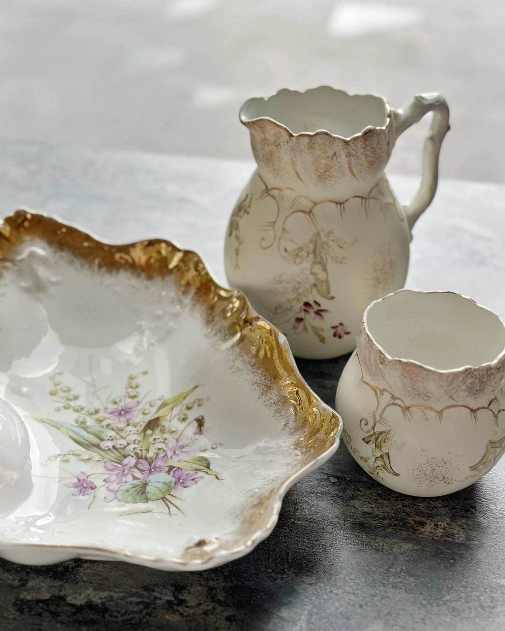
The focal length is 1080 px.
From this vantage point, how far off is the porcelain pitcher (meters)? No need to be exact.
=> 0.49 m.
